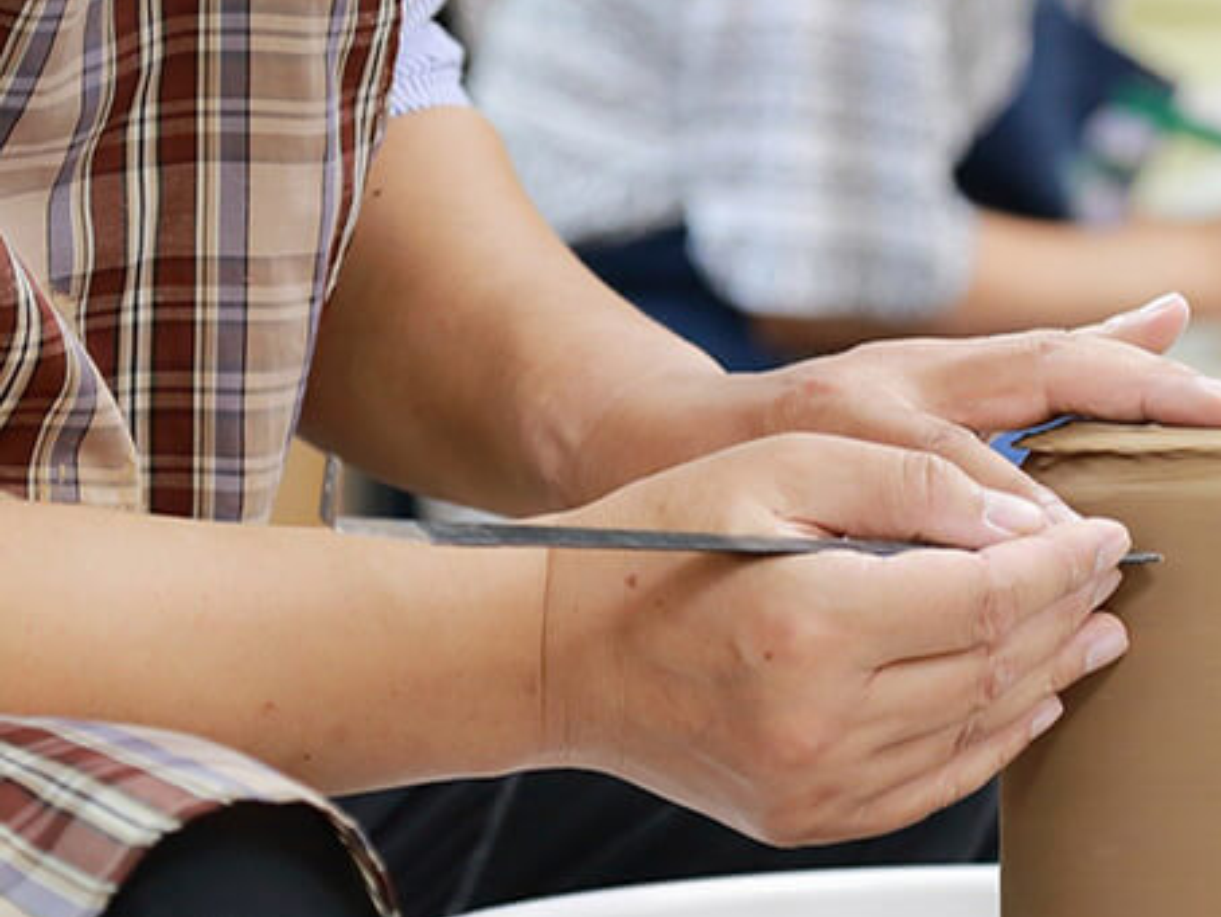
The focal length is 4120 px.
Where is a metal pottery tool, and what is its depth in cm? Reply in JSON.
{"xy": [671, 539], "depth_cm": 108.9}
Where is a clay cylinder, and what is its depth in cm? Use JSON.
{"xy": [1219, 770], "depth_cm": 116.2}
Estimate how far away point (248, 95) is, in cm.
124.7
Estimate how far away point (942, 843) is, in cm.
143.8
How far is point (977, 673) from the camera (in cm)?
113.0
